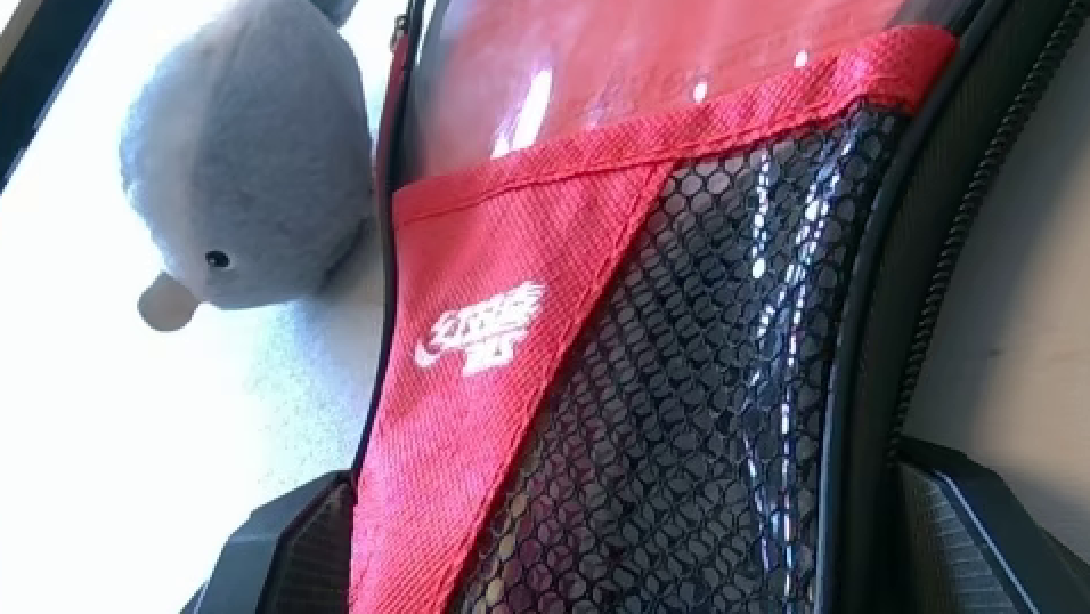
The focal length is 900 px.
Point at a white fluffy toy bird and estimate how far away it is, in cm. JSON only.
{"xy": [249, 147], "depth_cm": 21.3}
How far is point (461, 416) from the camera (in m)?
0.167
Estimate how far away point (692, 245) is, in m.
0.146
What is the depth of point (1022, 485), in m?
0.125
